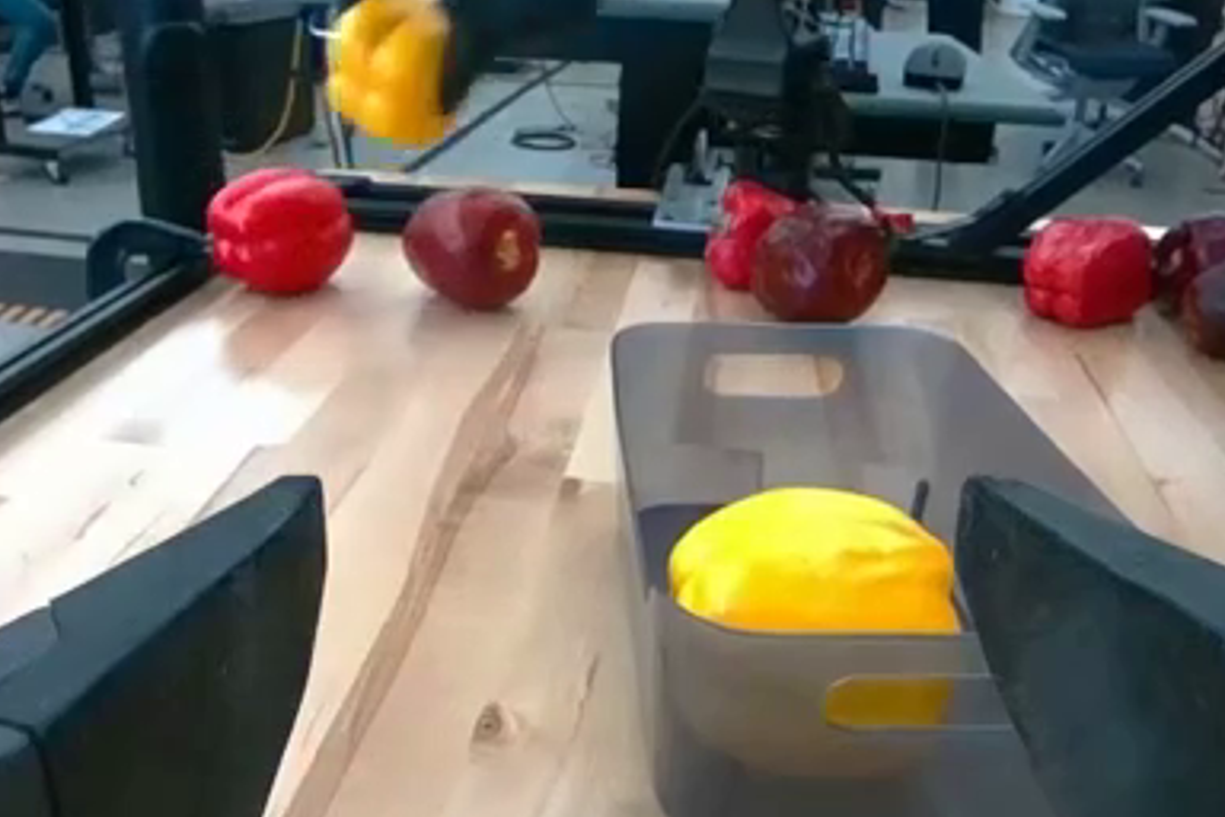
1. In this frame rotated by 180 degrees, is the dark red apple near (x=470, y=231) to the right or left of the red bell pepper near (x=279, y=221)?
left
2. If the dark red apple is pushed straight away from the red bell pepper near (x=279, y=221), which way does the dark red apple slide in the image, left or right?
right
